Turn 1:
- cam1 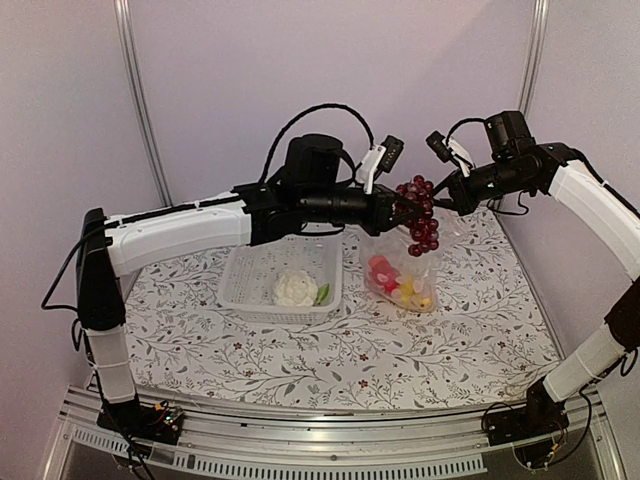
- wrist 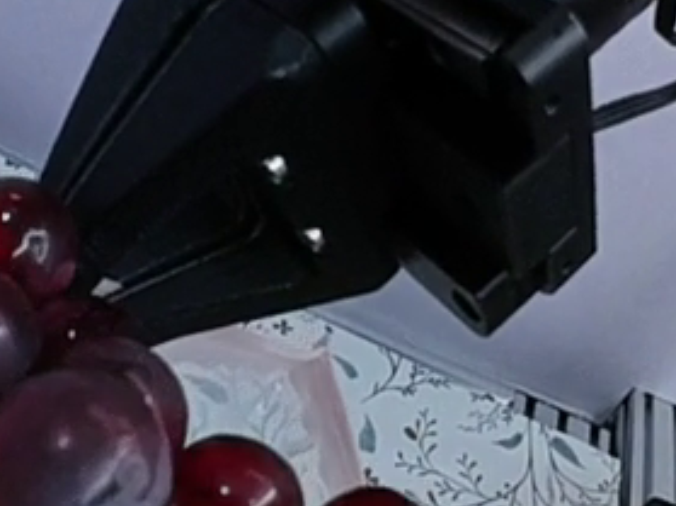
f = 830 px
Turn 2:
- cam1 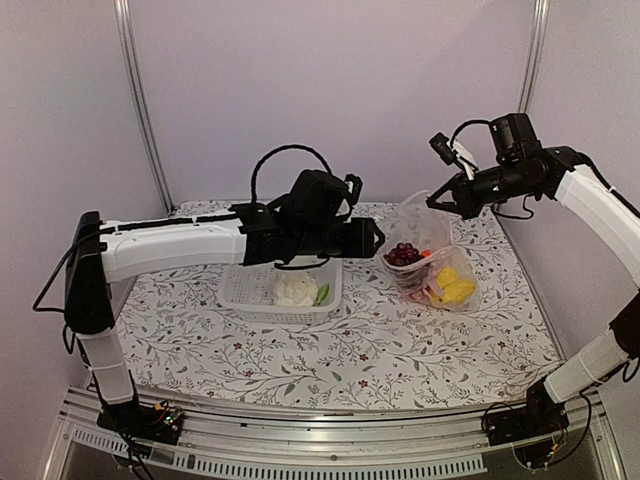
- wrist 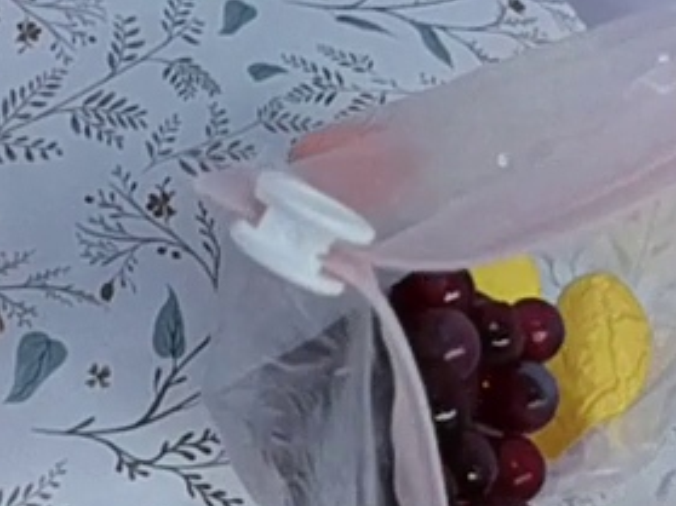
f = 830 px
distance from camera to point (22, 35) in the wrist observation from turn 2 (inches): 14.9
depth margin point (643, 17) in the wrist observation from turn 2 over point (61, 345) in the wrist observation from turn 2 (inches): 10.8
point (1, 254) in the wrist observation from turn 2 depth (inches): 12.9
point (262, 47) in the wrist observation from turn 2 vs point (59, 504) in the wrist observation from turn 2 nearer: point (59, 504) in the wrist observation from turn 2
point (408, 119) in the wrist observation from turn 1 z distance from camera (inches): 5.1
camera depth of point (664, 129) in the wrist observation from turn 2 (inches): 3.3
